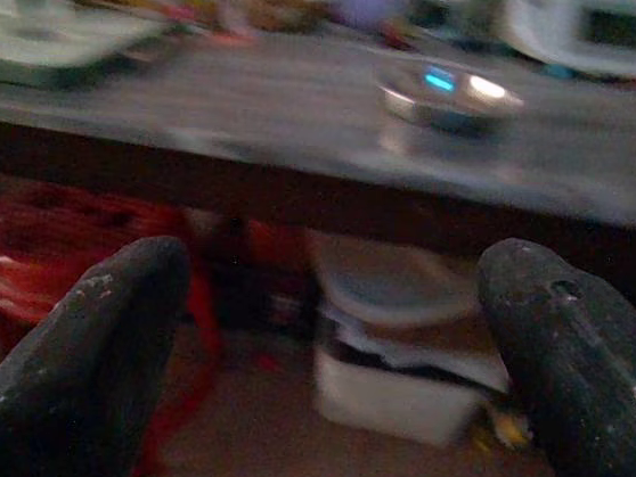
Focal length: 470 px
Which has the larger distance to the camera, point (430, 436) or point (40, 136)?
point (430, 436)
What distance separates point (366, 161) from point (40, 136)?
27.0 centimeters
How far off is point (366, 161) from whoever took this picture?
36.2 centimeters
